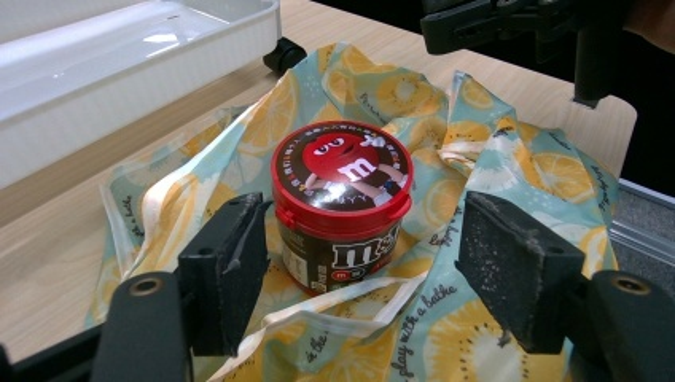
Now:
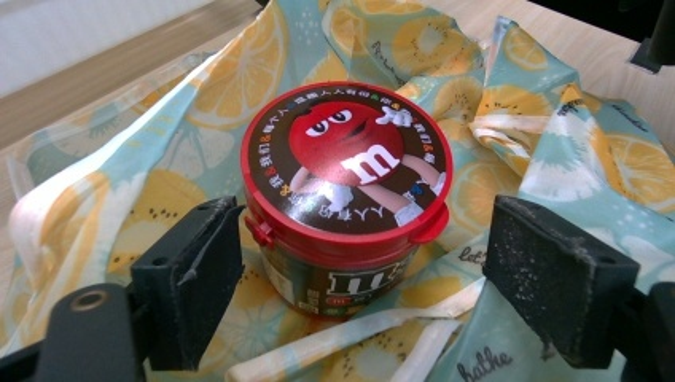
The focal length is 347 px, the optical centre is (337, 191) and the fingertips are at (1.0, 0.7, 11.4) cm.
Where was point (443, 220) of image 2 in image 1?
[407, 205]
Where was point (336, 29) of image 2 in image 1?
[332, 86]
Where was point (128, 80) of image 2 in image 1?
[170, 130]
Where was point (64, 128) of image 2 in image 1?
[133, 164]
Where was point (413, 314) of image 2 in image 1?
[395, 280]
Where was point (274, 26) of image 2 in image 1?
[290, 86]
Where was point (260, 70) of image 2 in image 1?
[281, 115]
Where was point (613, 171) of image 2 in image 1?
[532, 173]
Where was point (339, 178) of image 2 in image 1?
[337, 179]
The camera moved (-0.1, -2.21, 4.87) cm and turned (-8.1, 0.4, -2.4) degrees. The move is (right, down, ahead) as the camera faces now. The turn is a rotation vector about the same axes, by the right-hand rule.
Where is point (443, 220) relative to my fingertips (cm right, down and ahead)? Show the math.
Match in image 1: (407, 205)
Lens distortion: small
With the camera's turn undone = (407, 205) rotated by (8.1, -0.4, 2.4) degrees = (405, 159)
Shift in y = 159 - 220 = -61 px
Pixels from centre = 159 - 191 = -32 px
Depth = (focal length * move down - pixels from centre * move ahead) / shift = (347 * (-2.21) - (-32) * 4.87) / (-61) = (-766.87 - (-155.84)) / (-61) = -611.03 / (-61) = 10.0 cm
Right of the camera = (x - centre x) * depth / focal length = (443 - 337) * 10.0 / 347 = 3.1 cm
Down from the camera = (y - centre y) * depth / focal length = (220 - 191) * 10.0 / 347 = 0.8 cm
From the fingertips = (right, down, depth) - fingertips = (3.1, 0.8, 10.0) - (1.0, 0.7, 11.4) = (2.1, 0.1, -1.4) cm
Between the fingers? maybe
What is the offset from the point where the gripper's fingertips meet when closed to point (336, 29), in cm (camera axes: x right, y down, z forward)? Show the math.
Match in image 1: (332, 86)
Lens distortion: small
With the camera's turn undone = (332, 86) rotated by (8.1, -0.4, 2.4) degrees = (335, 29)
Shift in x = 335 - 336 = -1 px, too small to triangulate
Estimated depth ≈ 18.0 cm
Right of the camera = (x - centre x) * depth / focal length = (336 - 337) * 18.0 / 347 = -0.1 cm
Down from the camera = (y - centre y) * depth / focal length = (29 - 191) * 18.0 / 347 = -8.4 cm
From the fingertips = (right, down, depth) - fingertips = (-0.1, -8.4, 18.0) - (1.0, 0.7, 11.4) = (-1.1, -9.1, 6.6) cm
Between the fingers? no
